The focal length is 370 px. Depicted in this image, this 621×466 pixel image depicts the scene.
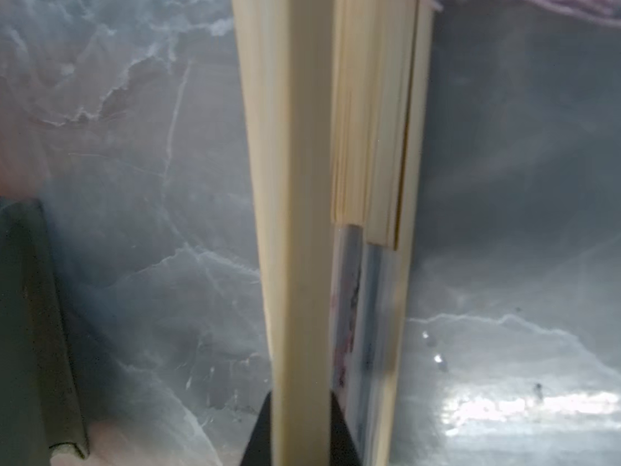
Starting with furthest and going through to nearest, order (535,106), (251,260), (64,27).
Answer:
(64,27) → (251,260) → (535,106)

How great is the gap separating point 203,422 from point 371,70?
0.660 feet

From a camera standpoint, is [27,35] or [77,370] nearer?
[27,35]

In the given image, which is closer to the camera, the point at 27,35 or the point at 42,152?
the point at 27,35

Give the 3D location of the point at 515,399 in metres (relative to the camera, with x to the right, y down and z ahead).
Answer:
(0.057, 0.043, 0.110)

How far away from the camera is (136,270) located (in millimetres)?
211

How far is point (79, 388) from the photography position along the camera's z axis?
1.095 feet

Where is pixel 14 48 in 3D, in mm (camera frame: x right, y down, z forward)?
(-183, -107, 218)

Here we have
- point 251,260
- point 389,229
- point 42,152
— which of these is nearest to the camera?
point 389,229

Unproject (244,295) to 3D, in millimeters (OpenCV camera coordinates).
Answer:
(-29, 24, 163)

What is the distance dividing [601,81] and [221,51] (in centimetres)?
11.1

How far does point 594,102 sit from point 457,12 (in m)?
0.035

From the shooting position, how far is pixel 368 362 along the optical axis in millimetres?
124

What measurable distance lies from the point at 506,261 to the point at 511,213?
0.012 m

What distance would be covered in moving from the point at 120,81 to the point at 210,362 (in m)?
0.136

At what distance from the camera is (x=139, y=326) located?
0.229m

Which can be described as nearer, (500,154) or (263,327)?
(500,154)

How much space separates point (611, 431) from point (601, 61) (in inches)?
3.27

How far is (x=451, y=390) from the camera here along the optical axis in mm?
120

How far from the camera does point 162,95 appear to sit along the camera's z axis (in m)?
0.154

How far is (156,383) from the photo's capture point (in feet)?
0.783

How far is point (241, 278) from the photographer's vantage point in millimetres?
161

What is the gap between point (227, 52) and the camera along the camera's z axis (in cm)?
12.8
